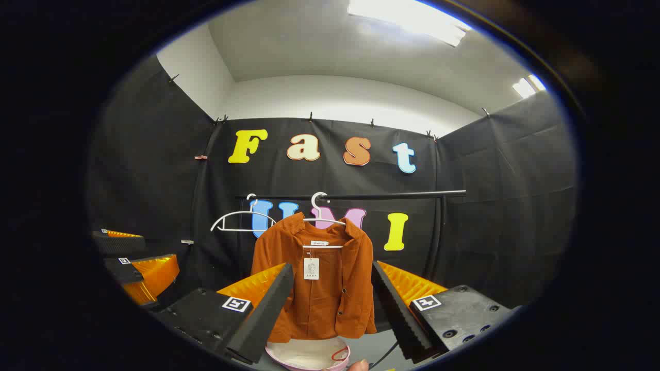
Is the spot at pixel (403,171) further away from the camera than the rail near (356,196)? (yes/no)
yes
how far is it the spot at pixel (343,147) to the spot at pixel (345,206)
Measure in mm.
Best guess: 475 millimetres.
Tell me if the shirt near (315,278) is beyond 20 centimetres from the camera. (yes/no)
yes
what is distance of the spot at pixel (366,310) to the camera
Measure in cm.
Around 42.6 centimetres.
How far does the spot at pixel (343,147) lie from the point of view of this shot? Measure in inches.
44.4 inches, roughly.
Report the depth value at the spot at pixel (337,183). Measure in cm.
I'd say 105.4 centimetres.
